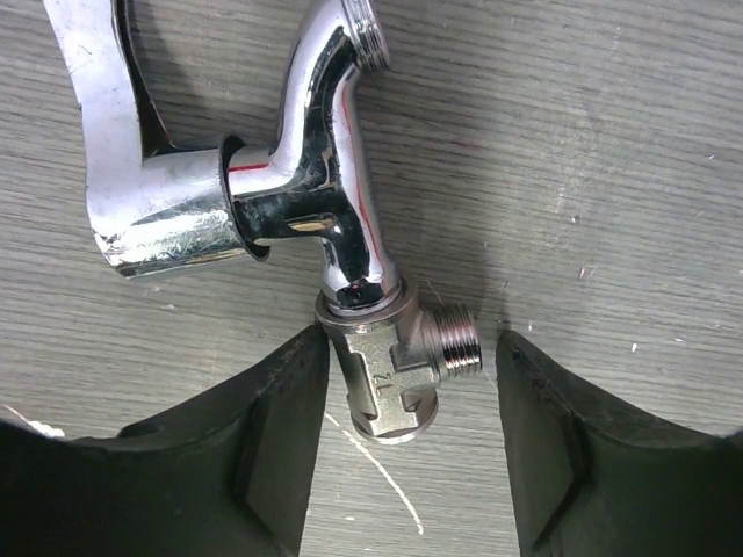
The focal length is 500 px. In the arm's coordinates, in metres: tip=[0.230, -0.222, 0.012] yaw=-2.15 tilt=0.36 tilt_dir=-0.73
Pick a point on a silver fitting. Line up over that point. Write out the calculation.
Silver fitting: pixel (408, 347)
Going straight down, the gripper lands at: (408, 341)
Gap right in the picture ≈ -0.001 m
Gap up in the picture ≈ 0.012 m
Picture right, in the arm's axes = (cos(yaw), sin(yaw)) = (cos(-2.15), sin(-2.15)) = (-0.547, -0.837)
Picture up, in the arm's axes = (-sin(yaw), cos(yaw)) = (0.837, -0.547)
Move = gap right × picture right + gap up × picture up = -0.001 × (-0.547, -0.837) + 0.012 × (0.837, -0.547) = (0.011, -0.006) m
Target = tip + move = (0.230, -0.222) + (0.011, -0.006) = (0.241, -0.228) m
Length of the move = √(0.011² + (-0.006)²) = 0.013 m
Lined up before moving (within 0.02 m)? 0.013 < 0.02, so yes
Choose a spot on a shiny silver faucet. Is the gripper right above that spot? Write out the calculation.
Shiny silver faucet: pixel (193, 205)
Going straight down, the gripper lands at: (408, 341)
Gap right in the picture ≈ -0.044 m
Gap up in the picture ≈ 0.053 m
Picture right, in the arm's axes = (cos(yaw), sin(yaw)) = (cos(-2.15), sin(-2.15)) = (-0.547, -0.837)
Picture up, in the arm's axes = (-sin(yaw), cos(yaw)) = (0.837, -0.547)
Move = gap right × picture right + gap up × picture up = -0.044 × (-0.547, -0.837) + 0.053 × (0.837, -0.547) = (0.068, 0.008) m
Target = tip + move = (0.230, -0.222) + (0.068, 0.008) = (0.298, -0.214) m
Length of the move = √(0.068² + 0.008²) = 0.068 m
Lined up (within 0.02 m)? 0.068 ≥ 0.02, so no
